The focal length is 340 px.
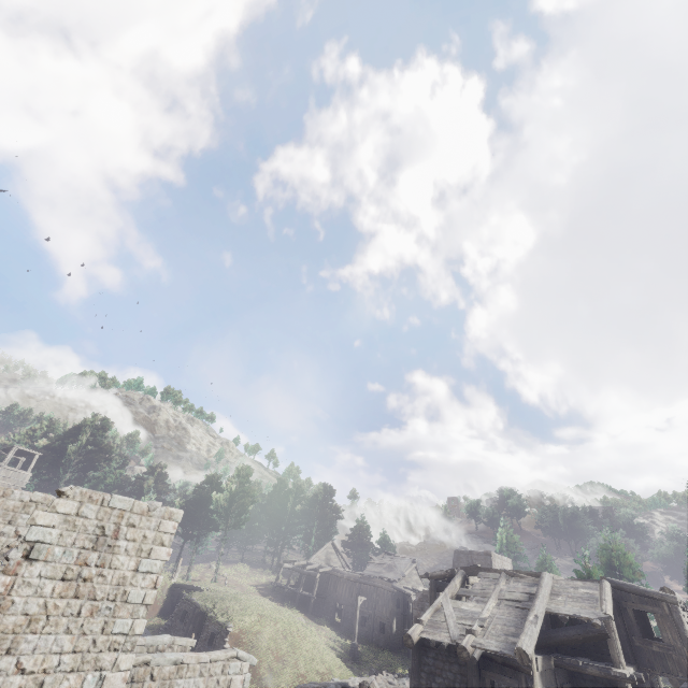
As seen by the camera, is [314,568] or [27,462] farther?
[27,462]

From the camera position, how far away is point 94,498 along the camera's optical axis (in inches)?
452

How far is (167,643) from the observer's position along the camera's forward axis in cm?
1538

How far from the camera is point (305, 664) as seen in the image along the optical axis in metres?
24.6

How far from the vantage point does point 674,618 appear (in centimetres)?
1426

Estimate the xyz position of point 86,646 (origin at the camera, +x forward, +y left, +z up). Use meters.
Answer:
(10.33, 7.73, -9.09)

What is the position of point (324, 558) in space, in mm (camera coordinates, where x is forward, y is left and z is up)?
(50281, 2907, -31347)

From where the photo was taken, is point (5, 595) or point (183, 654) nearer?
point (5, 595)

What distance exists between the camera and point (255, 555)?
248ft

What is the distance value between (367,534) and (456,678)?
65.2 m

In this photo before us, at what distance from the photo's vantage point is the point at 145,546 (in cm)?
1220

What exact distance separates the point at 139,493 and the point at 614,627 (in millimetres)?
58486

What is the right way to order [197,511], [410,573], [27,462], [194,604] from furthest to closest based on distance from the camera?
[27,462]
[197,511]
[410,573]
[194,604]

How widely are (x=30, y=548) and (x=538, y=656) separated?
18126 mm

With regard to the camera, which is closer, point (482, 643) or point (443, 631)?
point (482, 643)

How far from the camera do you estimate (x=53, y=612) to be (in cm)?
1001

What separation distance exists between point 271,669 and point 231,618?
4062 mm

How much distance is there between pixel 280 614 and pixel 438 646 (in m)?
16.5

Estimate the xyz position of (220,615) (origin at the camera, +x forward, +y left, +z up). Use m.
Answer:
(24.33, 8.70, -19.20)

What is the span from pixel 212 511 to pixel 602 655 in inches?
1712

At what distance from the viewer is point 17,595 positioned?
9.58 meters

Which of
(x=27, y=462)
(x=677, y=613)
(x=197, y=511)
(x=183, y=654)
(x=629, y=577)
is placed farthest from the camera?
(x=27, y=462)

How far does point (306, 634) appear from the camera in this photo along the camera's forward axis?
2653 centimetres
